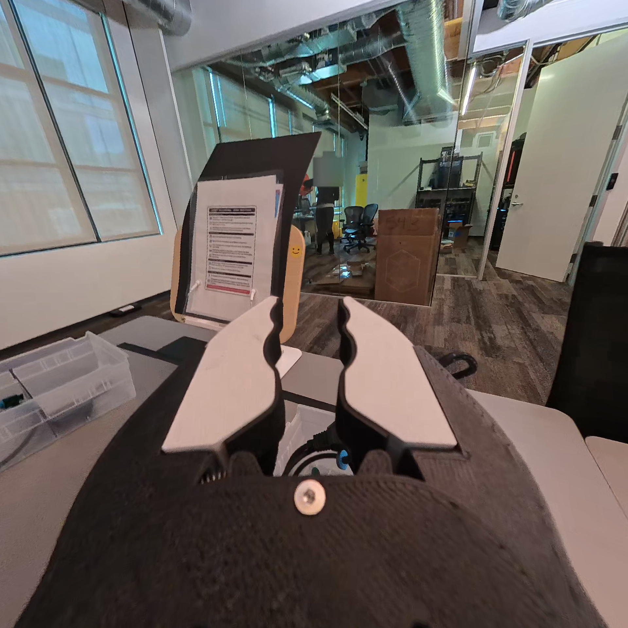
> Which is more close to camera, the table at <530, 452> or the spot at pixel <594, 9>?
The table at <530, 452>.
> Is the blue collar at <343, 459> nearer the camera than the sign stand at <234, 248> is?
Yes.
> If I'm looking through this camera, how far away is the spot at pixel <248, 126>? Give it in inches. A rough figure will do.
178in.
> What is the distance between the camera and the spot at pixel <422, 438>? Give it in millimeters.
64mm.
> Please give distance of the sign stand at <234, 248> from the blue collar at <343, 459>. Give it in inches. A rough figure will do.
17in.
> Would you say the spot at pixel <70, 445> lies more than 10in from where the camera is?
Yes.
